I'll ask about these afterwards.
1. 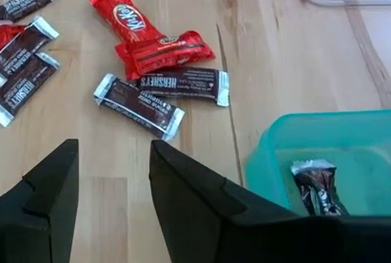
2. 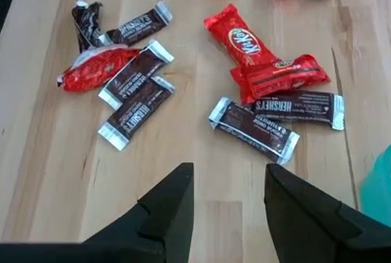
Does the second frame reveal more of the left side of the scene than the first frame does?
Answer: Yes.
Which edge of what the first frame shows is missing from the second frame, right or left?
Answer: Right.
